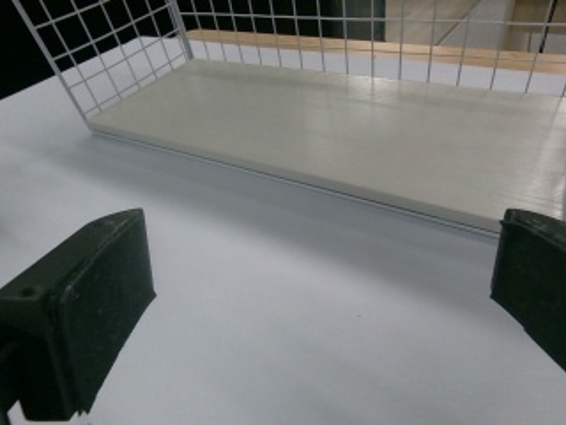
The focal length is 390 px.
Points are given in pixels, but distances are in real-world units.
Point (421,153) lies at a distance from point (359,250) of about four inches.
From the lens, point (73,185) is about thirteen inches away.
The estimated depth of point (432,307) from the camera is seven inches.
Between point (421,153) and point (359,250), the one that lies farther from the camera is point (421,153).
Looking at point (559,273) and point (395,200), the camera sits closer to point (559,273).
